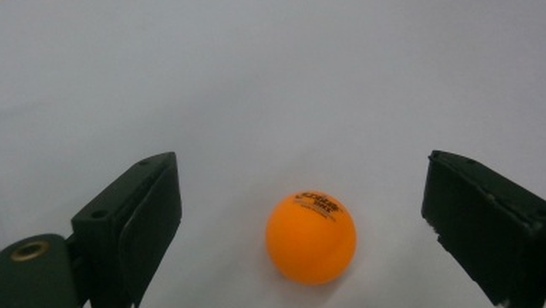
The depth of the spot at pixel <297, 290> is 0.146 m.
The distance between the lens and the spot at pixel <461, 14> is 0.288 m.
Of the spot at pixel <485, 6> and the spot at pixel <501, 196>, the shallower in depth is the spot at pixel <501, 196>.
